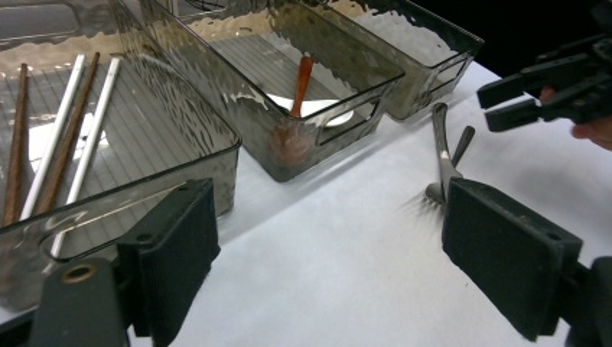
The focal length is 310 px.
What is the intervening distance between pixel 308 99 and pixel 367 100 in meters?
0.105

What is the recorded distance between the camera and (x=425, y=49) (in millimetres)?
471

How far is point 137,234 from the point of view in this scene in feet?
0.220

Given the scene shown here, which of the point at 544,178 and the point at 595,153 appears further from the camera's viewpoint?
the point at 595,153

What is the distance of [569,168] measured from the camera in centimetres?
39.6

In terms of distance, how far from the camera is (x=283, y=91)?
1.226ft

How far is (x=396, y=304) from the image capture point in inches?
9.23

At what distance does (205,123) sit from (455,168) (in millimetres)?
266

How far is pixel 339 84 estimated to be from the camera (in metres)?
0.379

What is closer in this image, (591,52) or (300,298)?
(300,298)

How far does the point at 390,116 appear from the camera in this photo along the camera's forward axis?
15.26 inches

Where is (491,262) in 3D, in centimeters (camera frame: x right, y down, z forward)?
(4.8, 2.3, 8.0)

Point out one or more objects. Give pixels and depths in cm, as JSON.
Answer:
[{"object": "reddish-brown spoon", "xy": [298, 101], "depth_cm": 34.2}]

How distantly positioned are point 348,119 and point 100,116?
23.7cm

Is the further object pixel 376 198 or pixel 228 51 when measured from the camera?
pixel 228 51

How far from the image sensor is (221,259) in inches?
9.04

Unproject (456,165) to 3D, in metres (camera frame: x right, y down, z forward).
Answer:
(0.168, -0.009, 0.348)

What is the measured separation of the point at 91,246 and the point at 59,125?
128mm
